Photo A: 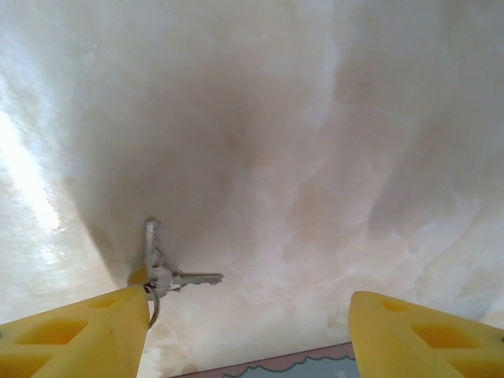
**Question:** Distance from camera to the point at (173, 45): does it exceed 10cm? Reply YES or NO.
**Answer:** NO.

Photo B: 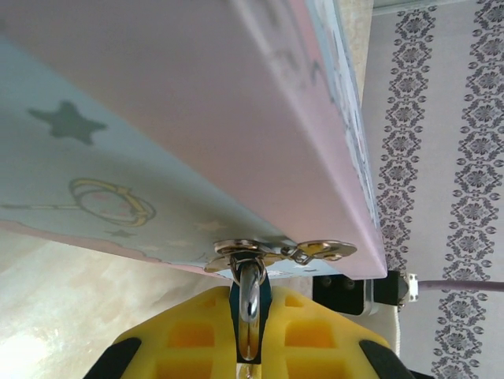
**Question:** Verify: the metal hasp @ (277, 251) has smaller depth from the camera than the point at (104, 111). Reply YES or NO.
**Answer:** NO.

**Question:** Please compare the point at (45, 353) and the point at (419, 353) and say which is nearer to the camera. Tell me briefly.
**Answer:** the point at (45, 353)

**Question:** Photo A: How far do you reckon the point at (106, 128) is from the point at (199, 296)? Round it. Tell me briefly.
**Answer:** 7cm

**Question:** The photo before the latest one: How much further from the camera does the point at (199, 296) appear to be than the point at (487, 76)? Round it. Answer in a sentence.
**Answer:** The point at (199, 296) is farther by 3cm.

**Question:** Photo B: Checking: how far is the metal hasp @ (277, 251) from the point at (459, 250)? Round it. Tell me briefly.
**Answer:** Best guess: 62cm.

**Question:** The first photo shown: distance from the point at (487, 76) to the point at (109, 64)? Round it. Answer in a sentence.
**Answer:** It's about 9cm.

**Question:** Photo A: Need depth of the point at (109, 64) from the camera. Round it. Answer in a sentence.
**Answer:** It's 6cm away.

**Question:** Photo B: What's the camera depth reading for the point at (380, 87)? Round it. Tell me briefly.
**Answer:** Looks like 64cm.

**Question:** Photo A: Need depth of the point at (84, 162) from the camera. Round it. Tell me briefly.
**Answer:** Maybe 8cm.

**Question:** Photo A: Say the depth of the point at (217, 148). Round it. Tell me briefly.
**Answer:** 8cm.

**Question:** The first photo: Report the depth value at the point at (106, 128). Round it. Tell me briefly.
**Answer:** 7cm.

